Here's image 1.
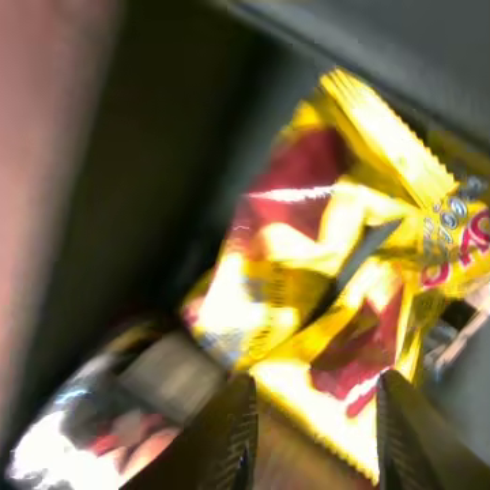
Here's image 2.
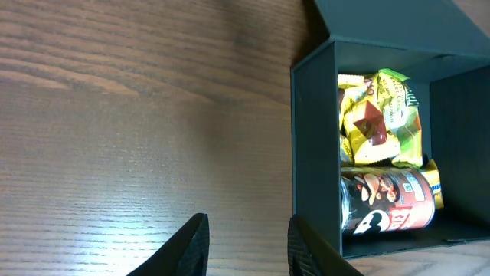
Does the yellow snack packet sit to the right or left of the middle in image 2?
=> Right
